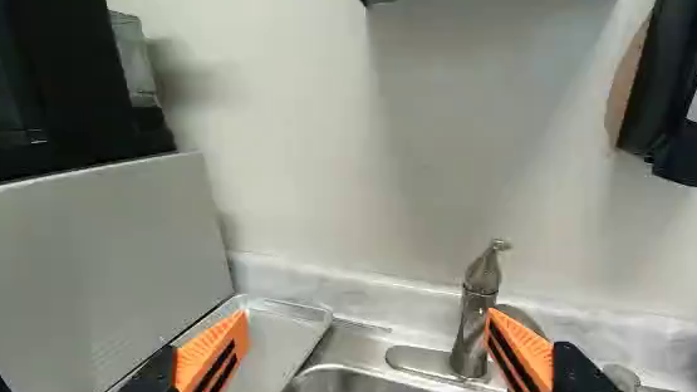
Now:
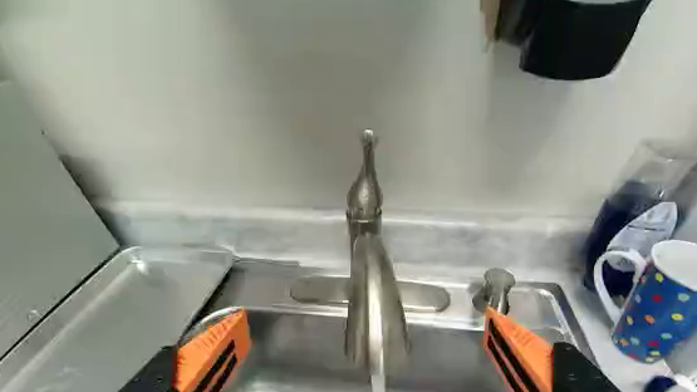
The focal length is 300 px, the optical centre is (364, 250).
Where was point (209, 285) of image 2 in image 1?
[309, 341]
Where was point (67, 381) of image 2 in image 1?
out of view
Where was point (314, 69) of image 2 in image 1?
[444, 163]
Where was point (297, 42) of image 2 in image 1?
[434, 142]
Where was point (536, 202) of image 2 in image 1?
[653, 300]
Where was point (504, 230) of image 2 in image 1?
[618, 325]
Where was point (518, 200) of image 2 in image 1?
[632, 295]
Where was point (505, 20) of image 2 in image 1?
[630, 136]
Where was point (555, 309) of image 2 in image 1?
out of view
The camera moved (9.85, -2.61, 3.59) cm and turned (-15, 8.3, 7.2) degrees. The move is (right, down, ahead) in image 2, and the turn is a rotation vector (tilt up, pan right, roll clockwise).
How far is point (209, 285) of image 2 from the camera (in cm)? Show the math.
Same point in image 1: (309, 341)
Lens distortion: small
Without the rotation = (309, 341) rotated by (15, -8.3, -7.2) degrees = (273, 270)
Parallax in x = 273 - 209 = 64 px
Pixels from centre = 273 - 364 = -91 px
Depth = (focal length × move right - pixels from centre × move ahead) / parallax = (300 × 9.85 - (-91) × 3.59) / 64 = (2955 - (-326.69)) / 64 = 3281.69 / 64 = 51.3 cm
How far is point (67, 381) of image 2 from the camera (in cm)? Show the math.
Same point in image 1: out of view, so can't triangulate
Depth by eye ≈ 39.8 cm
